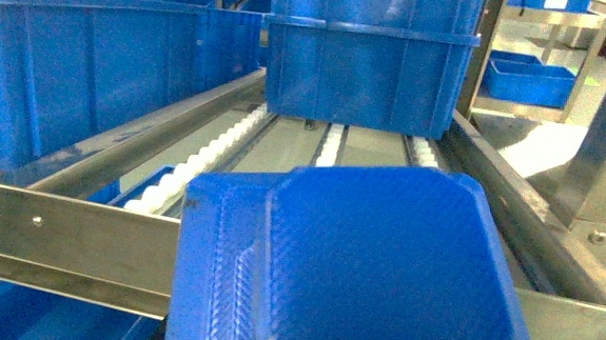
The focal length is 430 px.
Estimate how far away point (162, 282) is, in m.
0.337
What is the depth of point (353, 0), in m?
0.671
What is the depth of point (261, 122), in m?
0.767
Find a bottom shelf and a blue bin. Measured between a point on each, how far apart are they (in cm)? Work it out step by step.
Bottom shelf: at (49, 241), depth ≈ 35.2 cm
Blue bin: at (374, 40), depth ≈ 68.1 cm
Difference in the image plane ≈ 45.0 cm
Depth difference = 68.1 - 35.2 = 32.9 cm
Distance = √(difference in the image plane² + depth difference²) = √(45.0² + 32.9²) = 55.7 cm
